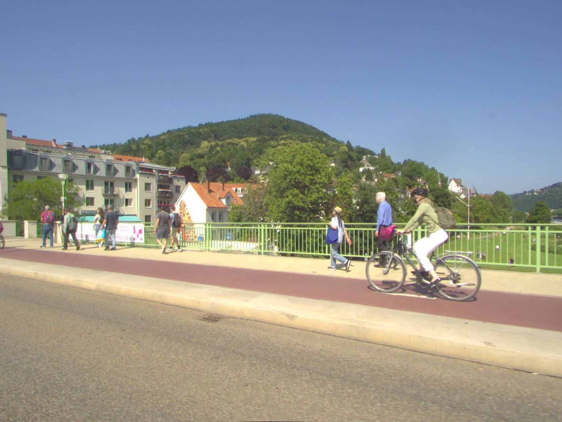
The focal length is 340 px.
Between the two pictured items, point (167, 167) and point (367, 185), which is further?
point (167, 167)

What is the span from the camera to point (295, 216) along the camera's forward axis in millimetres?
32803

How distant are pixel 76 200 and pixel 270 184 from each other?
2662 cm

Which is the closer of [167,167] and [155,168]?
[155,168]

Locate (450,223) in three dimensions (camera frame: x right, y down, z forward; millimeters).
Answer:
(2629, 185, 5414)

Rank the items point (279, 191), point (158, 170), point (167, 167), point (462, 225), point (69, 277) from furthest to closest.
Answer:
1. point (167, 167)
2. point (158, 170)
3. point (279, 191)
4. point (69, 277)
5. point (462, 225)

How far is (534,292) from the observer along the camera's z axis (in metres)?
6.05

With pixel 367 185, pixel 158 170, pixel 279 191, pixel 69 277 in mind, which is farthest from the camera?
pixel 158 170

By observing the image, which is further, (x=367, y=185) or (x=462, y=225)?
(x=367, y=185)

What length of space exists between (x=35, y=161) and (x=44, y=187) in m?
11.5

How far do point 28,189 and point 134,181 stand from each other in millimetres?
20713

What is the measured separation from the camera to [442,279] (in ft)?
17.7

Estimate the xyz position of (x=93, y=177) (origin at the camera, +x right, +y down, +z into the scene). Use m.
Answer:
(-29.94, -5.11, 54.34)

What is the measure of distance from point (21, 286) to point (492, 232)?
36.0 ft

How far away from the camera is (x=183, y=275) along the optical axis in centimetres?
791

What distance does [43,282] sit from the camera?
831 centimetres

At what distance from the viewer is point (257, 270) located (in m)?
8.47

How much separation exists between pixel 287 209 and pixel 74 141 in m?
55.6

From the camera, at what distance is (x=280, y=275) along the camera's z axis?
7.84m

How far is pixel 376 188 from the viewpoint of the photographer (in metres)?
55.8

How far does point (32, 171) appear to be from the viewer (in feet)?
157

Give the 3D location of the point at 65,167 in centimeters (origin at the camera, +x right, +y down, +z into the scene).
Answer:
(-3267, -636, 5146)

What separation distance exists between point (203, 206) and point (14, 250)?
136 ft
